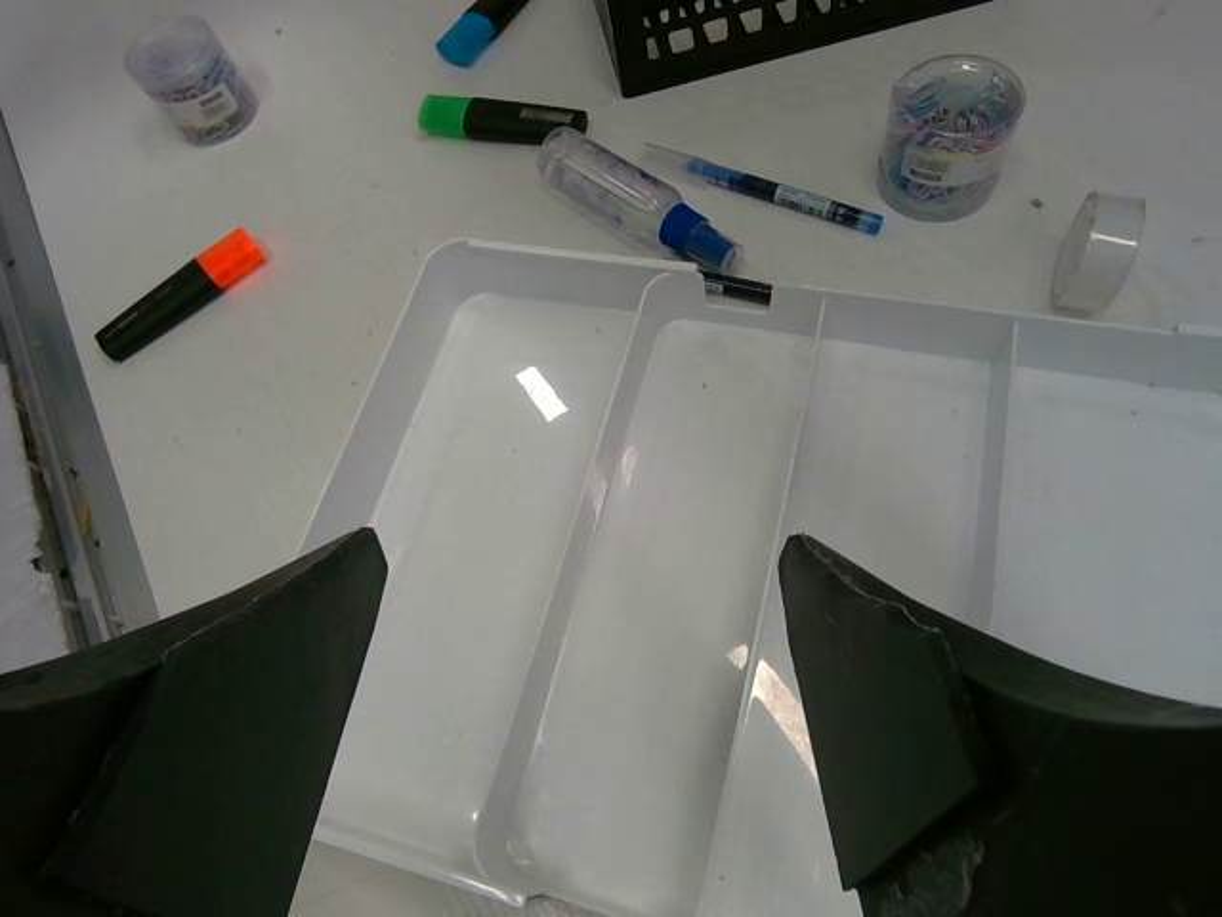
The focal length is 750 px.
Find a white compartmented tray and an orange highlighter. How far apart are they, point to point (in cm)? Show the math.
White compartmented tray: at (1020, 469), depth ≈ 31.9 cm
Orange highlighter: at (235, 256), depth ≈ 43.6 cm
Offset across the image ≈ 41.6 cm
Depth offset = 43.6 − 31.9 = 11.7 cm
Total distance = √(offset across the image² + depth offset²) = √(41.6² + 11.7²) = 43.2 cm
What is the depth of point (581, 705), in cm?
30.6
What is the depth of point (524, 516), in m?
0.347
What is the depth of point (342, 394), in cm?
39.8
